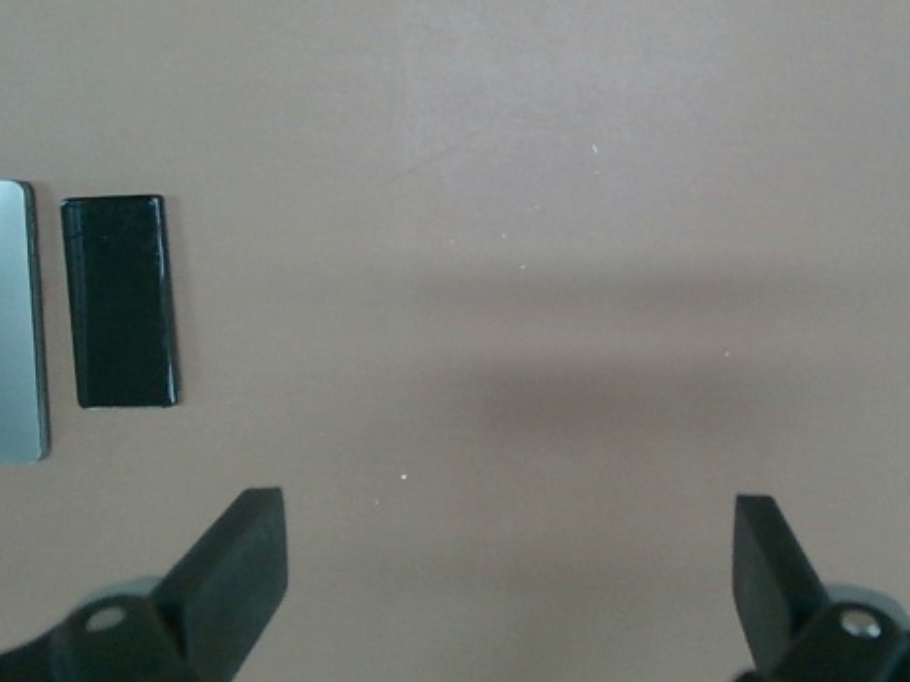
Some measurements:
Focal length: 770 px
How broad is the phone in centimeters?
The true width of the phone is 8 centimetres.
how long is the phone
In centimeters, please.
The length of the phone is about 15 centimetres.
